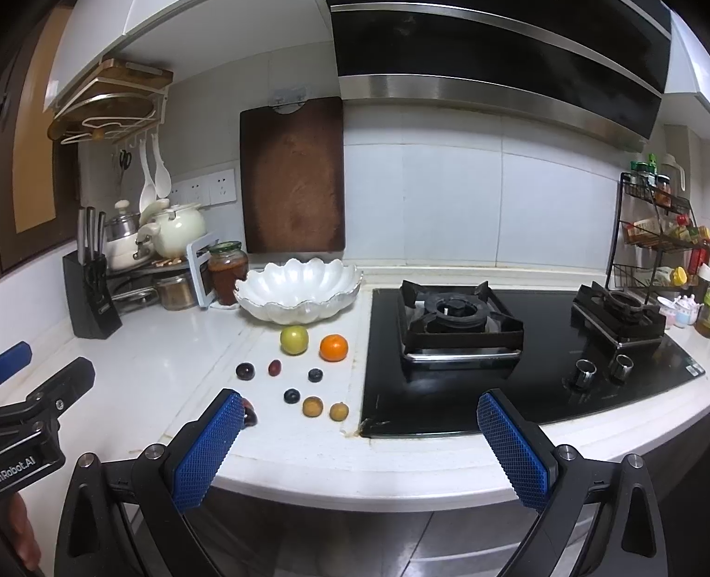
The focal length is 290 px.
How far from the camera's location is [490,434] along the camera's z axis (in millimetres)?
88

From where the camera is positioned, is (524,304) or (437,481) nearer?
(437,481)

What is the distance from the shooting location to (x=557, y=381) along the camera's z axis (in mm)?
339

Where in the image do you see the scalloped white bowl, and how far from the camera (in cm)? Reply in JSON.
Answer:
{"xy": [299, 292], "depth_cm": 69.6}

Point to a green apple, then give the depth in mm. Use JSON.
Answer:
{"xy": [294, 340], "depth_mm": 446}

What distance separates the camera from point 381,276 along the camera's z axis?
0.742 metres

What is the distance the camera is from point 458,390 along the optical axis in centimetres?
35.5

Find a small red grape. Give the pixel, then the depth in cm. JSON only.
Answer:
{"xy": [274, 367], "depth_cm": 41.1}

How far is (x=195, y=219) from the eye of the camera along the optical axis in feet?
2.104

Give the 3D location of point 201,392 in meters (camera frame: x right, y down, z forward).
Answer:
(-0.235, 0.154, 0.370)

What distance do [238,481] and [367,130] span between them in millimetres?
718

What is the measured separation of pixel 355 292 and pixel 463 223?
0.347 meters

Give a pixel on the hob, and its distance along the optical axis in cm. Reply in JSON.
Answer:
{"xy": [459, 320], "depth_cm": 44.8}

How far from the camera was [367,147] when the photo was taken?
0.635 metres

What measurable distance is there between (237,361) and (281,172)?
45.5cm

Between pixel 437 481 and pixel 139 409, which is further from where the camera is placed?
pixel 139 409

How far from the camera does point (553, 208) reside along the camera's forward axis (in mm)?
631

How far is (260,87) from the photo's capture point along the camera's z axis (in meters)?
0.585

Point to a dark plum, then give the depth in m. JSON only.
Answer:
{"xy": [245, 370], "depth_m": 0.395}

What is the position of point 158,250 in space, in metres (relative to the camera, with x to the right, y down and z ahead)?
(-0.506, -0.106, 0.610)

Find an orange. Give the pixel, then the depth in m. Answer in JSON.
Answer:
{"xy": [334, 347], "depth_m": 0.433}

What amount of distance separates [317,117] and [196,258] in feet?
1.421

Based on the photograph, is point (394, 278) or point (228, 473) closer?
point (228, 473)
